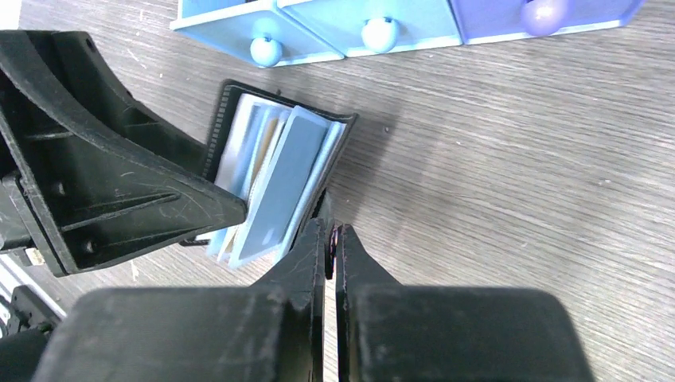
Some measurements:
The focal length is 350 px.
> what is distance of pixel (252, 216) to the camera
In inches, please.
Estimated at 7 inches.
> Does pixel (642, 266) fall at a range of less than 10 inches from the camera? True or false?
true
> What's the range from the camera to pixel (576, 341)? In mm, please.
32 millimetres.
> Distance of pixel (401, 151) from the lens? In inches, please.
It's about 8 inches away.
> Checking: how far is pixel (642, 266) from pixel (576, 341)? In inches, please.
Straight line: 7 inches.
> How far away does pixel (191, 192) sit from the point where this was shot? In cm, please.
The depth is 17 centimetres.
